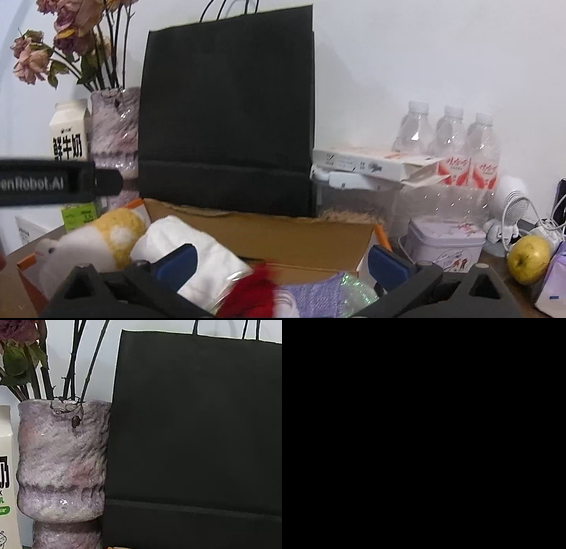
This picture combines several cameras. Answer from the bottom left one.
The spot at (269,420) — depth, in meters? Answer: 0.30 m
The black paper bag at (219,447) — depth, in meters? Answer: 0.31 m
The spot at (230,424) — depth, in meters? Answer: 0.31 m
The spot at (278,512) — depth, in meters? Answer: 0.30 m
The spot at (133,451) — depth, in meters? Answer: 0.33 m
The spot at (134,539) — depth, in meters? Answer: 0.33 m
